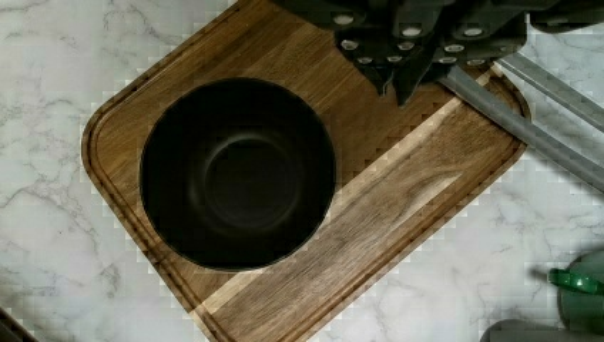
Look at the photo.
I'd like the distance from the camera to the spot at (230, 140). Roughly 0.438 m.
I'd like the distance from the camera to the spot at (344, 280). Roughly 0.421 m.
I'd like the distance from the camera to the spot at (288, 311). Roughly 0.416 m.
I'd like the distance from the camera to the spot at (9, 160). Roughly 0.465 m.
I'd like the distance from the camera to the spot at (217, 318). Roughly 0.417 m.
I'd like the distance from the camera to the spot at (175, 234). Roughly 0.381 m.
